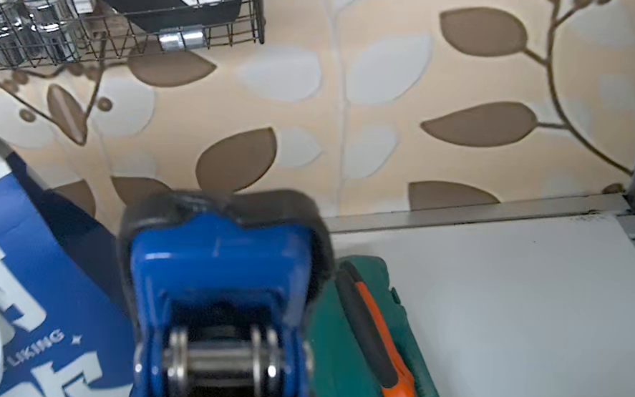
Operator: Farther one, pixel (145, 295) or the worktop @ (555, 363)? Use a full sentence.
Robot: Given pixel (145, 295) and the worktop @ (555, 363), the farther one from the lens is the worktop @ (555, 363).
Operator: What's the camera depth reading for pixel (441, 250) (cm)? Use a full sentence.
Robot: The photo places pixel (441, 250) at a depth of 54.5 cm.
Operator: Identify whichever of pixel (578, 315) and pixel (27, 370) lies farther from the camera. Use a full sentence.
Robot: Comparing how far pixel (578, 315) and pixel (27, 370) are from the camera, the farther is pixel (578, 315).
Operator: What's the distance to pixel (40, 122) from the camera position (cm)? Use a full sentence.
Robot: From the viewpoint of this photo, pixel (40, 122) is 45.1 cm away.
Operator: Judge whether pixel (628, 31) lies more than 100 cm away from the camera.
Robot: no
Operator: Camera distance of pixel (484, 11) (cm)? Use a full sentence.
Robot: From the viewpoint of this photo, pixel (484, 11) is 45.5 cm away.
